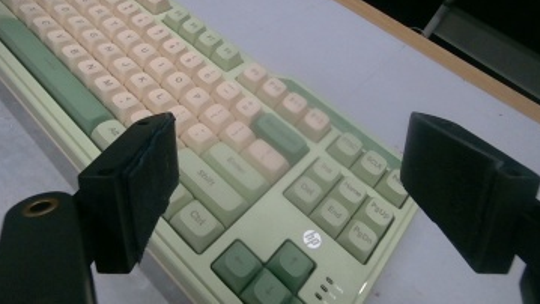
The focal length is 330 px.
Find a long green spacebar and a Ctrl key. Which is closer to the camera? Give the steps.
Long green spacebar: at (71, 94), depth ≈ 19.6 cm
Ctrl key: at (194, 223), depth ≈ 16.1 cm
Compare the depths: 16.1 < 19.6
Closer to the camera: Ctrl key
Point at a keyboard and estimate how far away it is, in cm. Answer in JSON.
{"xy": [283, 223], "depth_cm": 17.8}
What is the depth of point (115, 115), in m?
0.198
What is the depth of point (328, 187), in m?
0.194
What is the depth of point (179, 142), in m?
0.193
